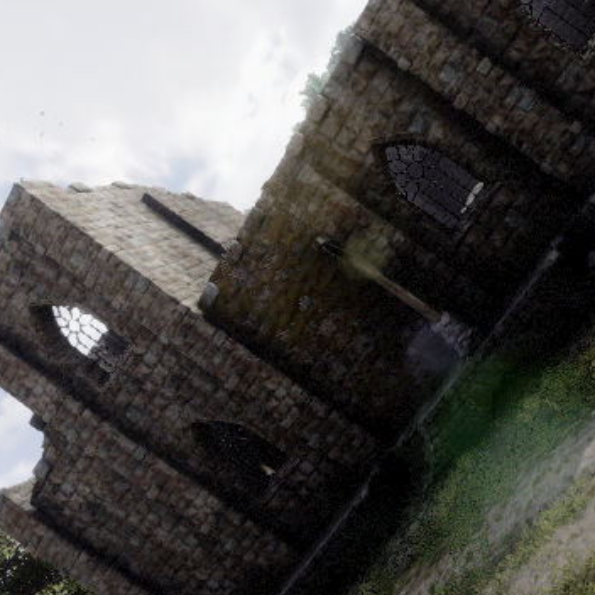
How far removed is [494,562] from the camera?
27.8ft

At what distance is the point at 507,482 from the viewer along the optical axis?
31.8 feet

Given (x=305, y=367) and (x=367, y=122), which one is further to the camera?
(x=305, y=367)

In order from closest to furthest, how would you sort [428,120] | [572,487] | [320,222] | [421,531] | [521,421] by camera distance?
[572,487] < [521,421] < [421,531] < [428,120] < [320,222]

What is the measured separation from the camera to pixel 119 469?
1813 cm

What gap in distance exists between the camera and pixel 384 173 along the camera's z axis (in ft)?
46.3

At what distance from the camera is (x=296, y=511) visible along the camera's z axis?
56.3 feet

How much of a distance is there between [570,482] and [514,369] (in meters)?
5.88

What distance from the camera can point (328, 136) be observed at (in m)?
14.2

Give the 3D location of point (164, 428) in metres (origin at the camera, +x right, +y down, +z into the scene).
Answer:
(-3.91, 4.02, 17.70)

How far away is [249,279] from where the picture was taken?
15.8 m

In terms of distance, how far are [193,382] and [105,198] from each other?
7.45 m

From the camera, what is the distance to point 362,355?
15.4 m

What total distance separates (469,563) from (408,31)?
457 inches

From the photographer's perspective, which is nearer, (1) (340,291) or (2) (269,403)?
(1) (340,291)

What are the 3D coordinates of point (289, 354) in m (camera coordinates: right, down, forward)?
(-0.12, 1.64, 16.01)

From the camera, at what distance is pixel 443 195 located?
1071 inches

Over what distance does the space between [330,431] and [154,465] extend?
5.73 metres

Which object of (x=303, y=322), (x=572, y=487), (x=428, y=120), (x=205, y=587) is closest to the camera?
(x=572, y=487)

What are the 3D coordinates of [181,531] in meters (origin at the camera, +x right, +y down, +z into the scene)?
(-3.58, 7.58, 18.55)

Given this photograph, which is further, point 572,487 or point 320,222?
point 320,222

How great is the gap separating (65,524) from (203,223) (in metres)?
11.4

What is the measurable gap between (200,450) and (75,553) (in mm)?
6056
